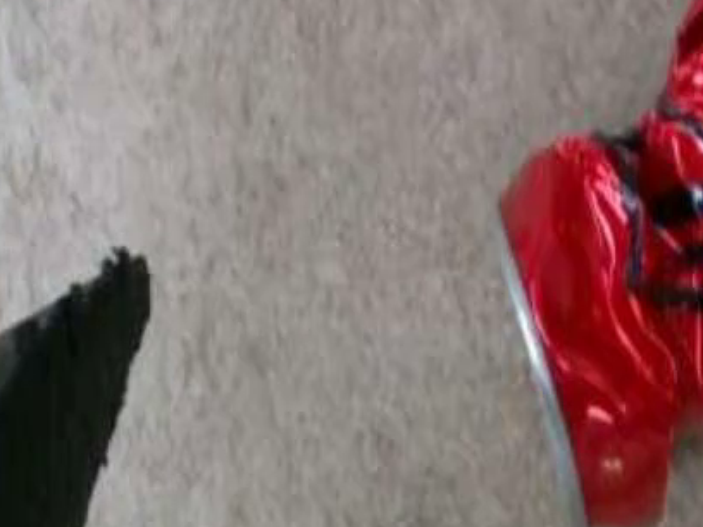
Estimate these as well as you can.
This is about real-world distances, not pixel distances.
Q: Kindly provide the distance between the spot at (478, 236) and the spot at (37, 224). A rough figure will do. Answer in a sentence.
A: The spot at (478, 236) and the spot at (37, 224) sit about 17 cm from each other.
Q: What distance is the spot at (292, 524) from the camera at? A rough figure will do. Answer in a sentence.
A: The distance between the lens and the spot at (292, 524) is 23 cm.
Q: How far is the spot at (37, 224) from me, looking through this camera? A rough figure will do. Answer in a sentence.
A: From where the picture was taken, the spot at (37, 224) is about 29 cm away.
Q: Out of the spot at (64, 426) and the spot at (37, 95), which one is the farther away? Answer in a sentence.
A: Of the spot at (64, 426) and the spot at (37, 95), the one with the larger depth is the spot at (37, 95).
